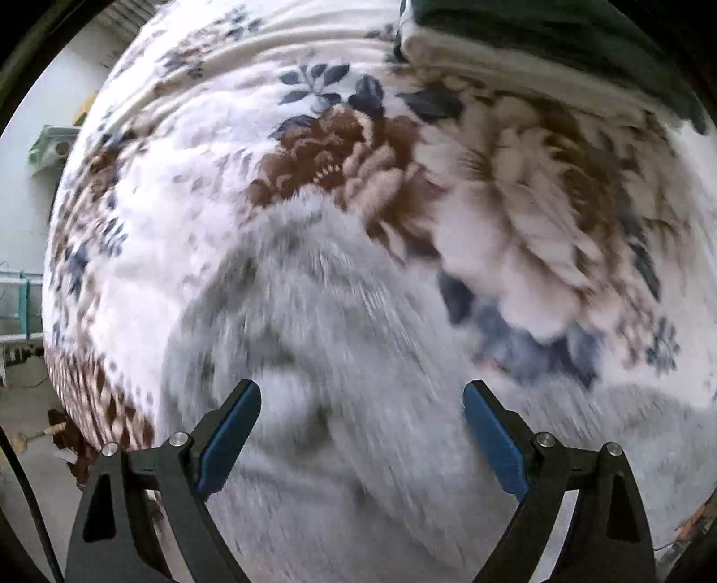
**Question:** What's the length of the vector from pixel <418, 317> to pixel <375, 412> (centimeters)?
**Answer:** approx 7cm

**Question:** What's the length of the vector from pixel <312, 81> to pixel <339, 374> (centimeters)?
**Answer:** approx 25cm

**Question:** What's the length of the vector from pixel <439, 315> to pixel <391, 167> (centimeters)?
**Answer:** approx 11cm

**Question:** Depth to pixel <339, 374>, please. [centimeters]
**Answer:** It's about 17cm away.

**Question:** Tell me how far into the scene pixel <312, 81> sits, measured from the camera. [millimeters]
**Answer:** Pixel <312, 81> sits about 180mm away.

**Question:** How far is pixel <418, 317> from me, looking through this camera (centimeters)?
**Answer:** About 17cm.

